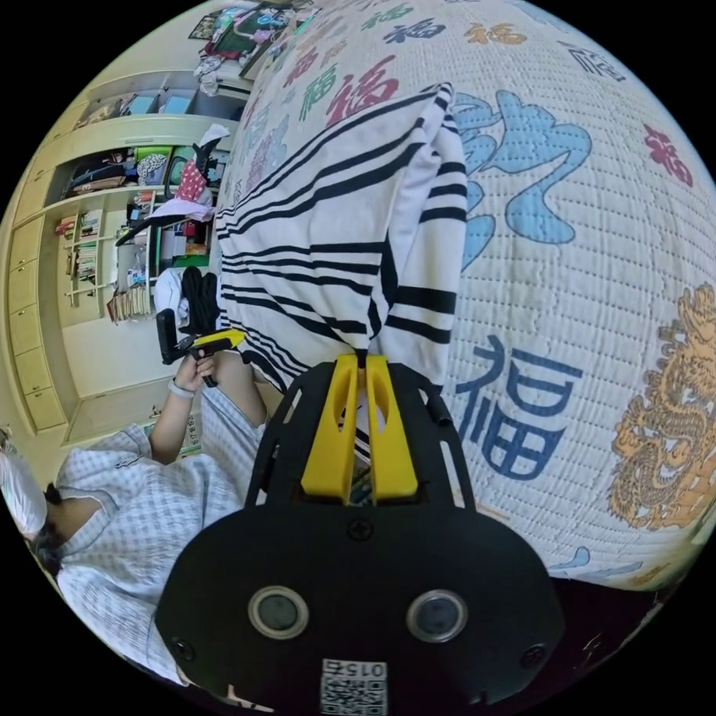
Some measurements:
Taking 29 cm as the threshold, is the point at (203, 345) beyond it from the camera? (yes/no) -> Yes
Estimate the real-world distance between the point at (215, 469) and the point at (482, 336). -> Around 47 cm.
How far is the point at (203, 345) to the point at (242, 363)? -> About 16 cm.
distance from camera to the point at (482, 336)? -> It's about 12 cm away.
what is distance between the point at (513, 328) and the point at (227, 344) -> I get 49 cm.
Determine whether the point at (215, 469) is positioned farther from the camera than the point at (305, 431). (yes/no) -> Yes
